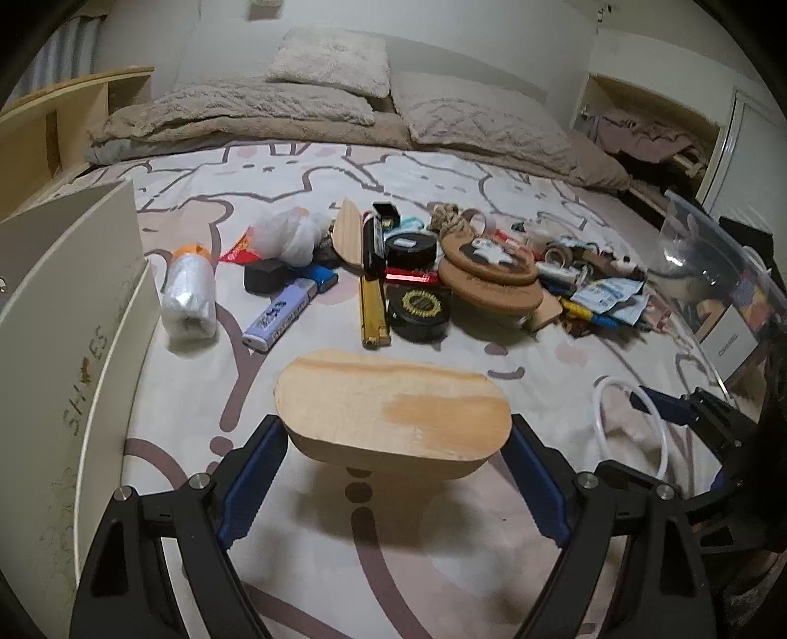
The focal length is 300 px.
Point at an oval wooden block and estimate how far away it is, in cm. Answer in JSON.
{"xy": [364, 411], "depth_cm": 9.8}
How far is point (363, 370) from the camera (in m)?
0.11
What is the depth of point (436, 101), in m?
0.70
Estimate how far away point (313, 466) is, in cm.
14.4
